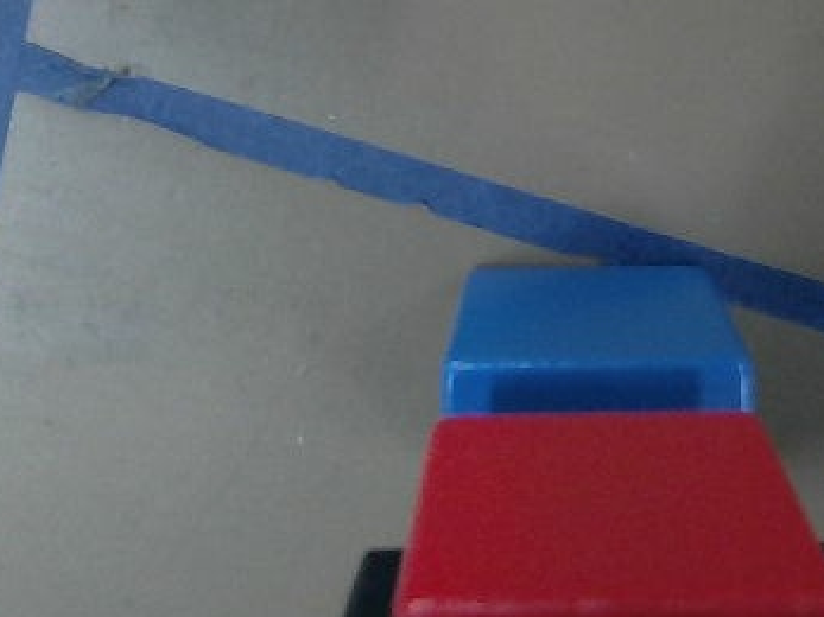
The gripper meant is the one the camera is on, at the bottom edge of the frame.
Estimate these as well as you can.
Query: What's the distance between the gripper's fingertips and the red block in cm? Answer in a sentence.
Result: The gap from the gripper tips to the red block is around 4.2 cm.
